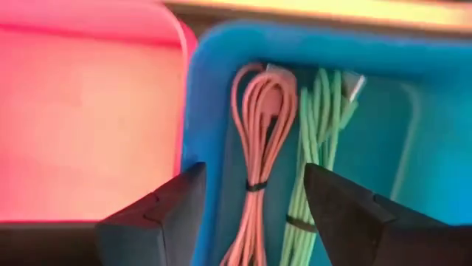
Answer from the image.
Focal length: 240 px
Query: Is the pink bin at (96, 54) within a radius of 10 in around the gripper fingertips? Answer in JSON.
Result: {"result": true}
